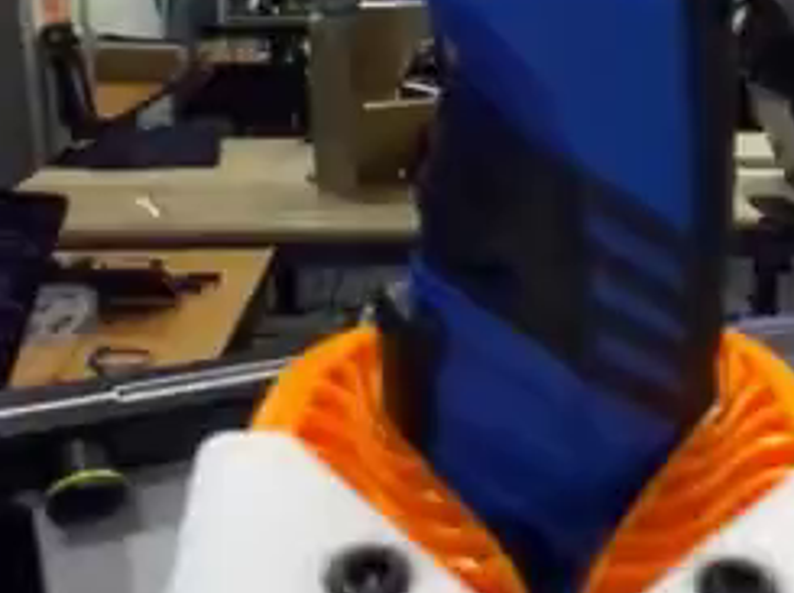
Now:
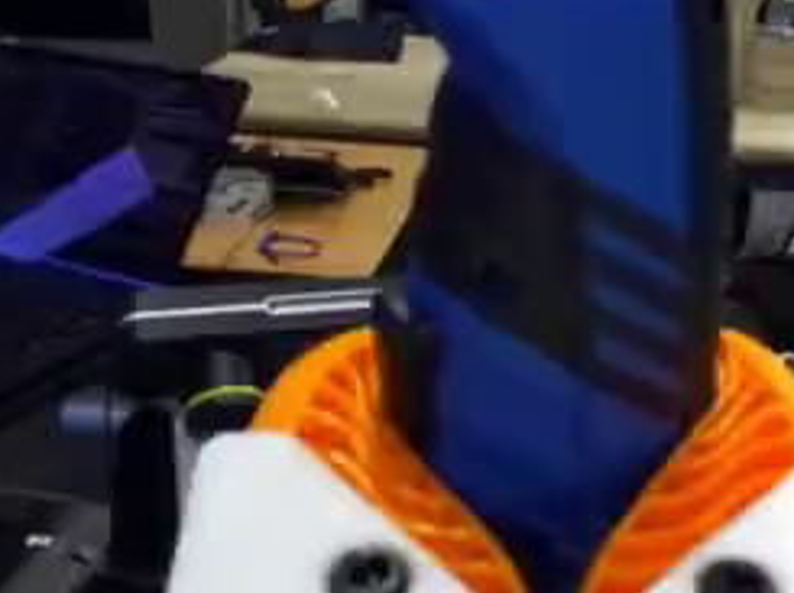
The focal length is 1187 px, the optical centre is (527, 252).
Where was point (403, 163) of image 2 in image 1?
[235, 266]
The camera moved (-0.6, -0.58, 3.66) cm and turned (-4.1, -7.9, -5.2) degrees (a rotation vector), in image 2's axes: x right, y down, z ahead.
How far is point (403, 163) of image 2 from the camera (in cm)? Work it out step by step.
In image 1: (235, 266)
Lens distortion: small
With the camera's turn undone = (235, 266) rotated by (4.1, 7.9, 5.2) degrees = (407, 163)
Disparity in x = 407 - 403 = 4 px, too small to triangulate
Depth ≈ 172.2 cm
